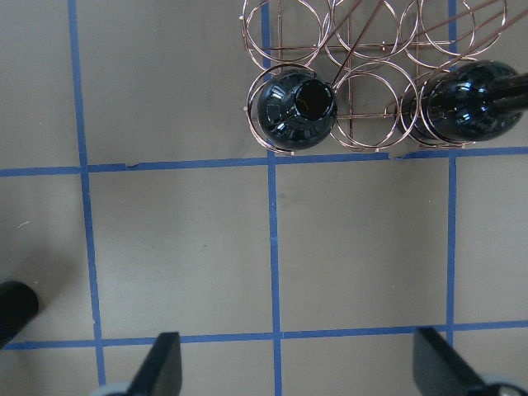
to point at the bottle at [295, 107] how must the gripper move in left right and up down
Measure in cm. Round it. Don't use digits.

one centimetre to the right / eleven centimetres up

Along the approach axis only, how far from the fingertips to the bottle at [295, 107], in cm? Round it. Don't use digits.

nine centimetres

